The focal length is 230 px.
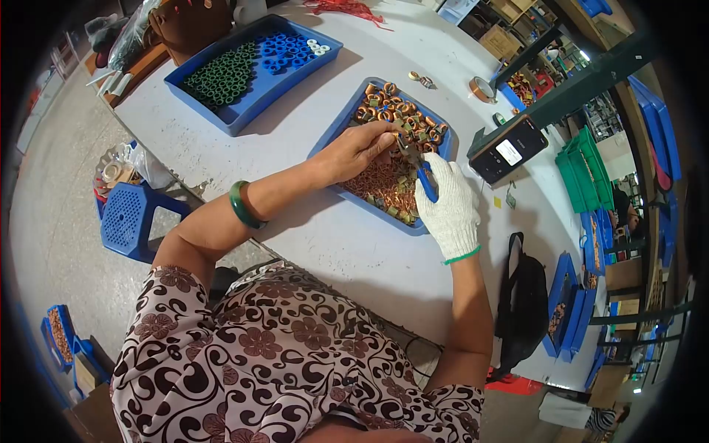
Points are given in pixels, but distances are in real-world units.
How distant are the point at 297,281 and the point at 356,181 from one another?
20.5 cm

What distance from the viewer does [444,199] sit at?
0.285 meters

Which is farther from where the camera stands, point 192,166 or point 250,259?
point 250,259

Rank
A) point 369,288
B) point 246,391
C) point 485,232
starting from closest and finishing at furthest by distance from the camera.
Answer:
point 246,391, point 369,288, point 485,232

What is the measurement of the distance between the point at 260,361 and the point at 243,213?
168 millimetres

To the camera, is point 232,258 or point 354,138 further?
point 232,258

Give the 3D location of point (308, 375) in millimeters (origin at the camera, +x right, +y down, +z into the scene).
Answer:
(-43, 140, 171)

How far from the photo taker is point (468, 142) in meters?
0.582

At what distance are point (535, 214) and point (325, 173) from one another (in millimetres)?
645

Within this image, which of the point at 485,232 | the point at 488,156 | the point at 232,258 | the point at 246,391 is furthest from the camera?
the point at 232,258

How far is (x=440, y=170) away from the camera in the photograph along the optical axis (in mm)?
290

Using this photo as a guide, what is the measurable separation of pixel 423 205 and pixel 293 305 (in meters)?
0.214

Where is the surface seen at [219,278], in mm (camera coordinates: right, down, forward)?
(-364, 148, 512)

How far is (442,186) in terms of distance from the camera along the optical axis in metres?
0.286

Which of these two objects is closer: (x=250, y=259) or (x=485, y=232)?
(x=485, y=232)

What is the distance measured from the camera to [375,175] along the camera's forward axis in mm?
368

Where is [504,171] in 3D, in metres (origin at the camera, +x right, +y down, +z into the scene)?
(0.303, -0.106, 0.384)

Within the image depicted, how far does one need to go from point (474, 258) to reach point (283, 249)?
10.76 inches

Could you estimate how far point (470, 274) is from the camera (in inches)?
11.37

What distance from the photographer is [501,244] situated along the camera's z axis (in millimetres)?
450

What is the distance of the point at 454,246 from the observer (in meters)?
0.287

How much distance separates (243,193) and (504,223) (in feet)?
1.788

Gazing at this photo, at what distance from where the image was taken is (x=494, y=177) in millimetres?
406
